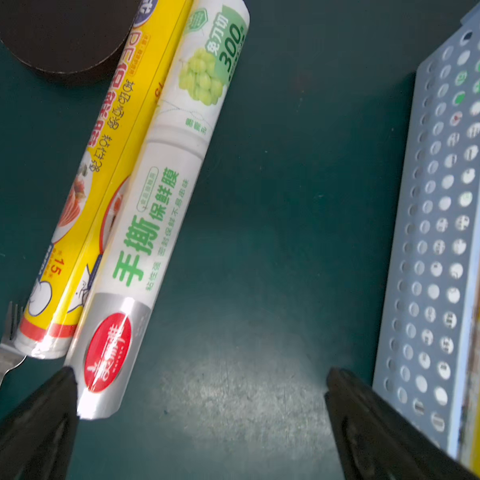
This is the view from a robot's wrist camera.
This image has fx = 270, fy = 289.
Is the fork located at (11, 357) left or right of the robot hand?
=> left
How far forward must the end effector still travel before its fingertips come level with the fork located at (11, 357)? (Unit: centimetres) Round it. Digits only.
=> 9
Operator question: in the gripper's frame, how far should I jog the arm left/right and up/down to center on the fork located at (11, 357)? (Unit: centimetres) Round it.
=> left 16, down 10
